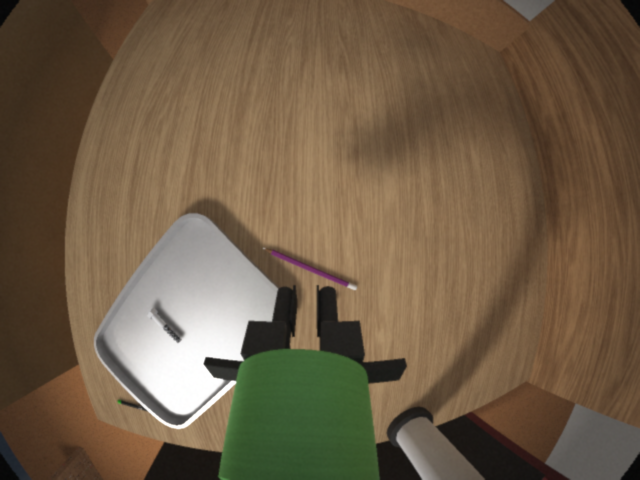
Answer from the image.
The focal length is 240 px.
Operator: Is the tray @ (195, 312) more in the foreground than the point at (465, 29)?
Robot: Yes
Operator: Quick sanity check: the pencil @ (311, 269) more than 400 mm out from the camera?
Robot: No
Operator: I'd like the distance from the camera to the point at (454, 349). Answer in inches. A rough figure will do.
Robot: Around 14 in
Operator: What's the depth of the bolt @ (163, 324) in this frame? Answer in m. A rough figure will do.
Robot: Around 0.26 m
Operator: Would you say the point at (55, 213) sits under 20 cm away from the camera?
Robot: No
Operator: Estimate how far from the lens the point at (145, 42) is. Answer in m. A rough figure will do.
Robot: Around 0.28 m
